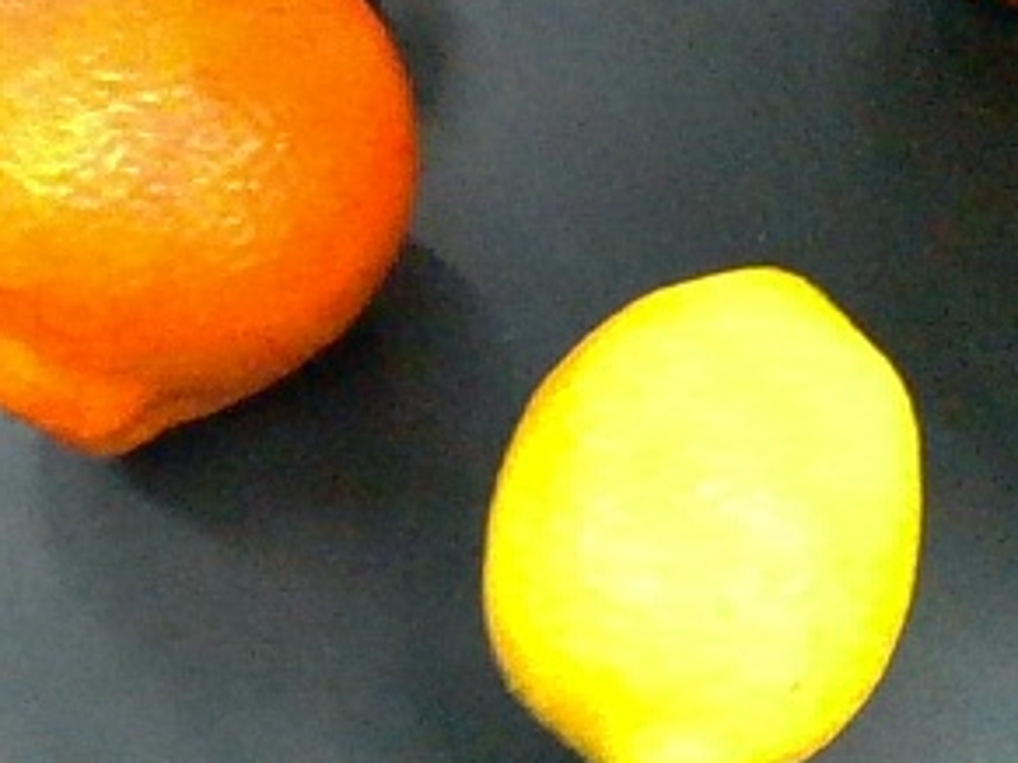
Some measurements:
**Which is nearer to bumping into the bottom border of the picture: the orange at (148, 162) or the yellow lemon at (708, 544)?**
the yellow lemon

**If the image is given a quarter turn clockwise, would the yellow lemon at (708, 544) end up above or below the orange at (148, 162)?**
below

**A vertical line starts at the photo's centre and slides sideways. To reach a side edge without ever crossing the orange at (148, 162), which way should it slide, right or left?**
right

